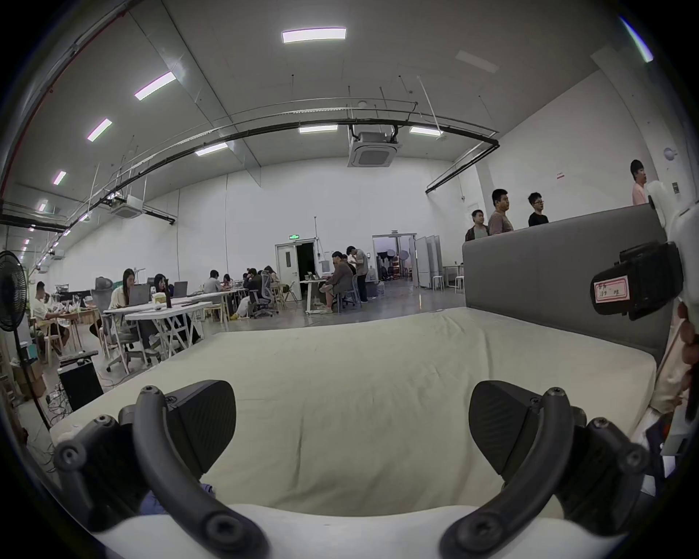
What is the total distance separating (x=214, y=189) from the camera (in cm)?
661.6

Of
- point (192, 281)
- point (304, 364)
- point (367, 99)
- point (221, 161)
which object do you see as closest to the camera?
point (304, 364)

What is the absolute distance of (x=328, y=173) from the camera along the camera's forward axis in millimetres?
7142

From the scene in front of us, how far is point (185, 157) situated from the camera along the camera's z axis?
4678 millimetres

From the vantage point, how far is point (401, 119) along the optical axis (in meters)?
4.767

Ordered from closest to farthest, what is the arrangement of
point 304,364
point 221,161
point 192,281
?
point 304,364 < point 221,161 < point 192,281

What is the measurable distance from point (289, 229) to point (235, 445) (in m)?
7.367

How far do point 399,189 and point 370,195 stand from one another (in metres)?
1.249

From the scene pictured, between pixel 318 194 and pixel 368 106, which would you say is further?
pixel 318 194

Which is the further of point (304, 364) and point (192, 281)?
point (192, 281)

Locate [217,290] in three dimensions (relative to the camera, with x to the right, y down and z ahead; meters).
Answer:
(-3.055, 0.248, 4.171)

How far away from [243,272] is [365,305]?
4716 millimetres

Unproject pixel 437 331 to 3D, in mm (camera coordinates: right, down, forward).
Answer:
(465, 275, 1026)

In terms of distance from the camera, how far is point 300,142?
18.982 feet

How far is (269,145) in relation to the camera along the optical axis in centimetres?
561.3

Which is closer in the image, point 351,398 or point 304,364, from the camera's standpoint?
point 351,398

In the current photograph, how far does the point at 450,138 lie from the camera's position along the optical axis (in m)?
5.802

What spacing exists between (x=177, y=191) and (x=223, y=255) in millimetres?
3973

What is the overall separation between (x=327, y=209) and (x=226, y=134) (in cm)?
427.7

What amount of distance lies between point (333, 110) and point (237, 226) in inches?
216.25

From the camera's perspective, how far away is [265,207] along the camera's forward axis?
6937 millimetres

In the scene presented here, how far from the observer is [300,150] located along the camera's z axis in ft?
20.754

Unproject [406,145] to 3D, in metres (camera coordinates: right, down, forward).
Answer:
(2.102, -5.006, 6.501)
